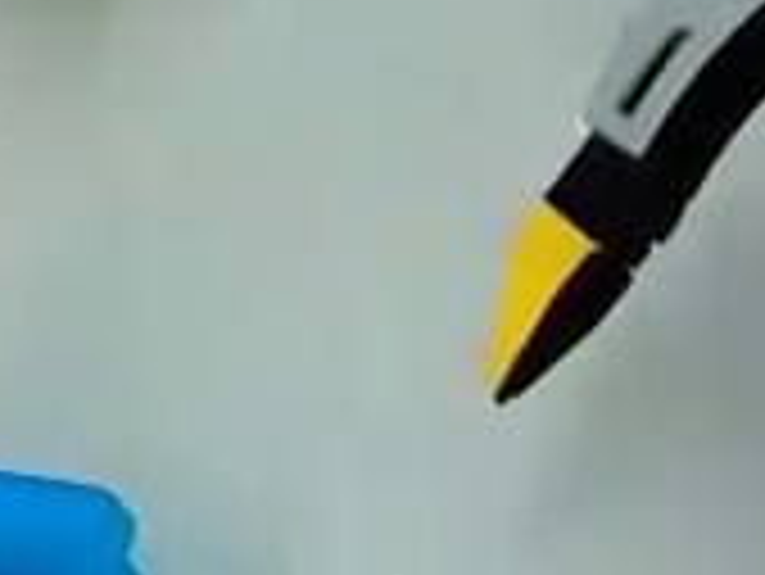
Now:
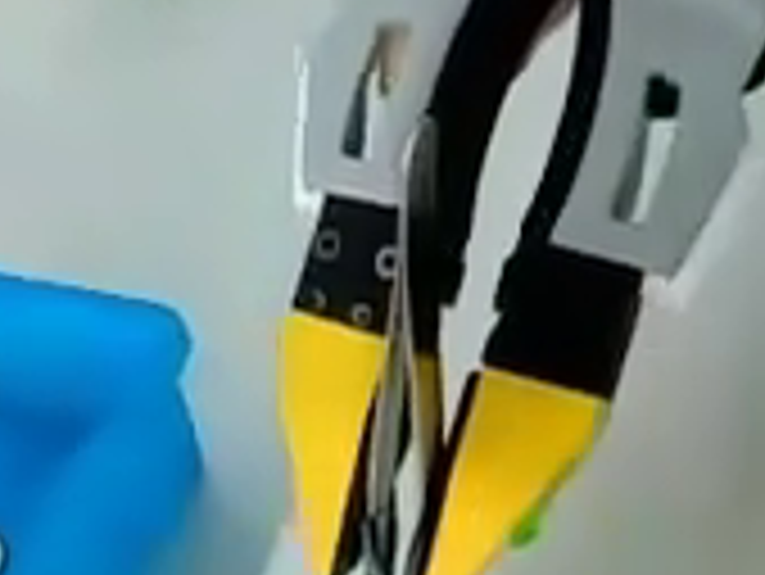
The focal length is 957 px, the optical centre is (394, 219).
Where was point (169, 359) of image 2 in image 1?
[115, 537]
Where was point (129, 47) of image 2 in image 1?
[46, 143]
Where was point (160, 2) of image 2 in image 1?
[75, 86]
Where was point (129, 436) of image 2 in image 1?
out of view
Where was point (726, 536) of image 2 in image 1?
out of view
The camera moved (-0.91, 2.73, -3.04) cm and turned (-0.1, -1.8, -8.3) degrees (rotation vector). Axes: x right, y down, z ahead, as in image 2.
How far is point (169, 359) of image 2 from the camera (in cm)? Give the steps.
Match in image 1: (115, 537)
Lens distortion: too large to triangulate
Depth by eye ≈ 22.3 cm
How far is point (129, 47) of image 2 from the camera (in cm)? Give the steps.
Match in image 1: (46, 143)
Lens distortion: too large to triangulate
Depth by eye ≈ 45.9 cm
